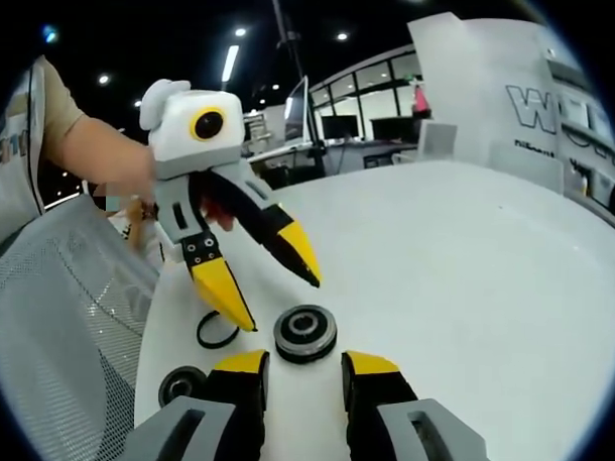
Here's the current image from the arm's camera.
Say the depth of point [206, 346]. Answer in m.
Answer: Approx. 0.138 meters
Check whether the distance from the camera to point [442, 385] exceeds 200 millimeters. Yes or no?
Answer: No
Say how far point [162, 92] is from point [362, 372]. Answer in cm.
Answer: Approx. 21.1 centimeters
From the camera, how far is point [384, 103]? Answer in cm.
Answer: Approx. 270.2 centimeters
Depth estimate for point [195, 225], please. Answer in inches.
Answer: Approx. 4.9 inches
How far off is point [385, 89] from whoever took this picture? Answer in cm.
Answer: Approx. 255.9 centimeters
